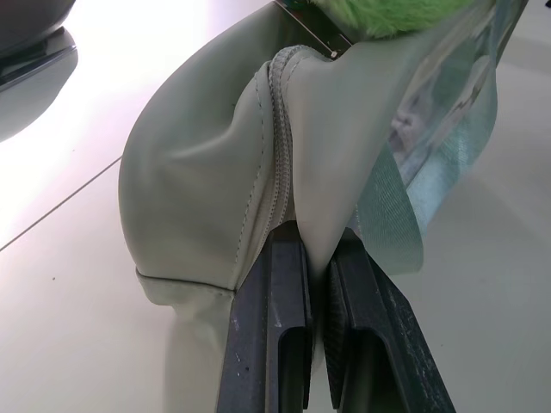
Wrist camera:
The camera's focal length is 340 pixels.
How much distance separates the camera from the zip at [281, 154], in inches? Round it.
Roughly 4 in.
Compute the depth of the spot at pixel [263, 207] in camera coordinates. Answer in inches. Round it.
Estimated at 4 in.
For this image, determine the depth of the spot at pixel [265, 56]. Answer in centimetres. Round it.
The camera is 11 cm from the spot at pixel [265, 56].
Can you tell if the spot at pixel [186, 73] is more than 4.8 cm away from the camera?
Yep
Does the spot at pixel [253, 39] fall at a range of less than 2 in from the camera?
Nope
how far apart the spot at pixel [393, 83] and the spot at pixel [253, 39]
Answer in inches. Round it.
It's about 2 in.
